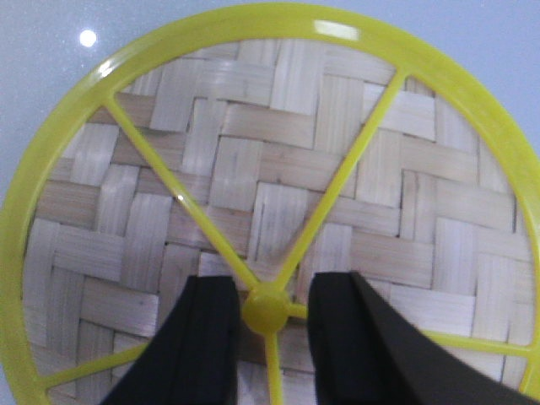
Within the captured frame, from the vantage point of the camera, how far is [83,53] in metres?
0.185

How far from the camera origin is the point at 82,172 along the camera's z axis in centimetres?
15.9

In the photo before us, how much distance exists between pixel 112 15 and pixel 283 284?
0.458ft

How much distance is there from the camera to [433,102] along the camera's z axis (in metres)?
0.156

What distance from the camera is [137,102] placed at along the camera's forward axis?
15.8cm

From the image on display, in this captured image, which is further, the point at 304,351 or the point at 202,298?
the point at 304,351

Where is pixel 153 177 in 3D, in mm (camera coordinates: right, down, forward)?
(-41, -6, 151)

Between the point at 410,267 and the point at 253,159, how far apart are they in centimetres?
6.6

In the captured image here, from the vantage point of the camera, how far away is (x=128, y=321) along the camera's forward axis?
148 mm

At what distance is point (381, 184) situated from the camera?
0.146m

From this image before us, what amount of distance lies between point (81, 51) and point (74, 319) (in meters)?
0.114

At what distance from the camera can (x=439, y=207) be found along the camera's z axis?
0.148m

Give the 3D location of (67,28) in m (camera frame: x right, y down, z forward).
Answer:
(-0.088, -0.073, 0.186)

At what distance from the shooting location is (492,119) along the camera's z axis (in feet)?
0.515

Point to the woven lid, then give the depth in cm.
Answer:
(254, 169), 14.6 cm

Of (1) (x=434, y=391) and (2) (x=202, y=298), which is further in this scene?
(2) (x=202, y=298)

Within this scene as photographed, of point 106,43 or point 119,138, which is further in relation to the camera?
point 106,43

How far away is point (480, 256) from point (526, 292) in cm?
2.3
